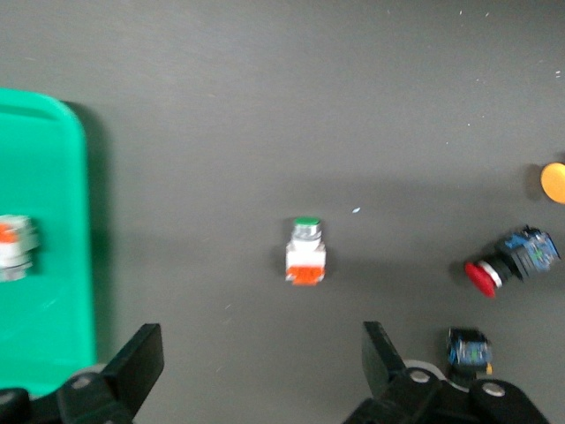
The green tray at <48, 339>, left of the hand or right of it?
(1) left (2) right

(1) left

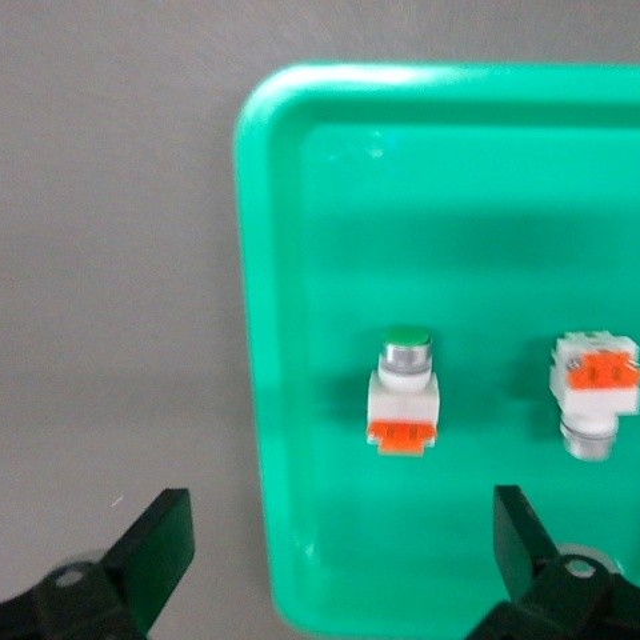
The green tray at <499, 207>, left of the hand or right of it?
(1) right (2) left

(1) right

